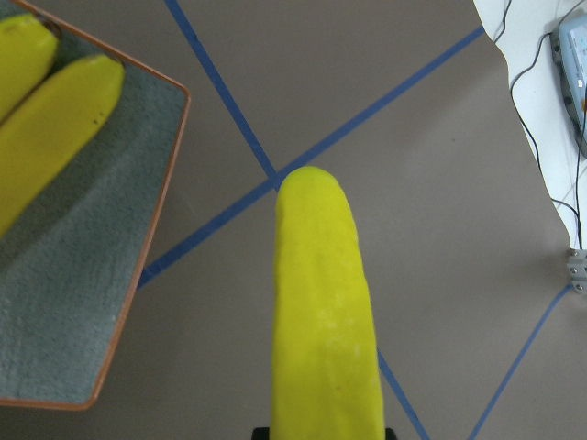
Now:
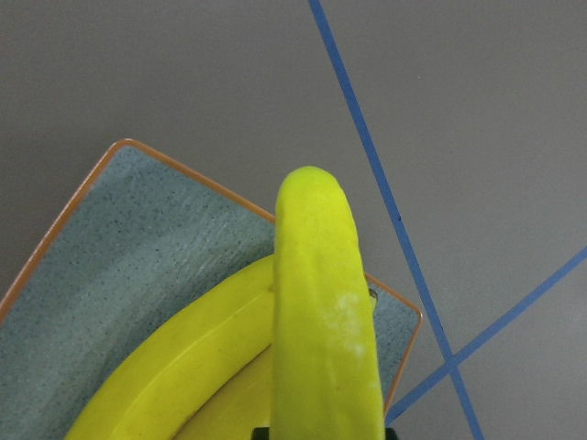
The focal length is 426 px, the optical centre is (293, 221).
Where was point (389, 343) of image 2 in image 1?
[163, 126]
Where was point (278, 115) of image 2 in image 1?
out of view
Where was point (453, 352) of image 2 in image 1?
[277, 170]
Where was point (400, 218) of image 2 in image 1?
[196, 38]
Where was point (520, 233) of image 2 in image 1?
[336, 59]
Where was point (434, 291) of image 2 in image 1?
[245, 111]
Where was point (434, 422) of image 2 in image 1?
[262, 232]
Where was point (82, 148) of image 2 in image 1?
out of view
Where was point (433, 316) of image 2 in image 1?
[248, 135]
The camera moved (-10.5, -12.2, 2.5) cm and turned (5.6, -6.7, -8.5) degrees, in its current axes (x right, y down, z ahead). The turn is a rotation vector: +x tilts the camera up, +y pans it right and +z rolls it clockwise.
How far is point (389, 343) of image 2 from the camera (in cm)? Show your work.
Match in image 1: (163, 126)
Lens distortion: small
With the camera's turn undone = (163, 126) rotated by (-5.6, 6.7, 8.5) degrees = (229, 157)
Disparity in y = 157 - 343 = -186 px
Pixels from centre = 157 - 221 = -64 px
Depth = (focal length * move down - pixels from centre * move ahead) / disparity = (426 * (-12.2) - (-64) * 2.5) / (-186) = (-5197.2 - (-160)) / (-186) = -5037.2 / (-186) = 27.1 cm
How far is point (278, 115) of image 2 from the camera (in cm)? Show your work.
Match in image 1: out of view, so can't triangulate
Depth ~ 30.4 cm
